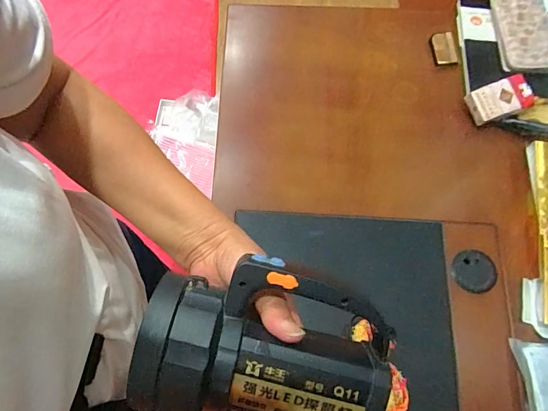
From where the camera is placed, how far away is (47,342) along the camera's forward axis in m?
0.20

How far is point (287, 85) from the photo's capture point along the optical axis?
0.71 m

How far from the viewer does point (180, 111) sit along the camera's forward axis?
1092mm

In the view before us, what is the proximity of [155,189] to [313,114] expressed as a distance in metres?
0.43

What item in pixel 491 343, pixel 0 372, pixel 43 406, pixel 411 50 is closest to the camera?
pixel 0 372

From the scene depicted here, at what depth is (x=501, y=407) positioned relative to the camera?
0.54m

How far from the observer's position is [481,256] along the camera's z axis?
61.7 centimetres

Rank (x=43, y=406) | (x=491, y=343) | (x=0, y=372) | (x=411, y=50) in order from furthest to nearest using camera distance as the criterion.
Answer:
(x=411, y=50) → (x=491, y=343) → (x=43, y=406) → (x=0, y=372)

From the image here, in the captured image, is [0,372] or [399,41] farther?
[399,41]

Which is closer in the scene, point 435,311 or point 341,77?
point 435,311

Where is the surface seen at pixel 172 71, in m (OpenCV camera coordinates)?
(-0.458, -0.584, 1.677)

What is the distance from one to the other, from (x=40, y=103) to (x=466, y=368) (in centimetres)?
61.8

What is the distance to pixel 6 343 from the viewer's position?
17.1cm

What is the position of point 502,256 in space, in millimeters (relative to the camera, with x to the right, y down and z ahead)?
(333, 80, 617)

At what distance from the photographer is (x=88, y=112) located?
311mm

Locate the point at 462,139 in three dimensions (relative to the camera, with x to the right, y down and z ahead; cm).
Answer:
(30.3, -10.6, 69.1)

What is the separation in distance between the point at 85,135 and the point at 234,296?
187 mm

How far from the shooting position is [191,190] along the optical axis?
33.4 cm

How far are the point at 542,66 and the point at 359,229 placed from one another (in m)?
0.41

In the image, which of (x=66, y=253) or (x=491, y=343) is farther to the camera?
(x=491, y=343)

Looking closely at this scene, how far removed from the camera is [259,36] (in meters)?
0.74

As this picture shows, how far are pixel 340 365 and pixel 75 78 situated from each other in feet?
1.03

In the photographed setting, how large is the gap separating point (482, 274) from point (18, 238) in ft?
2.02
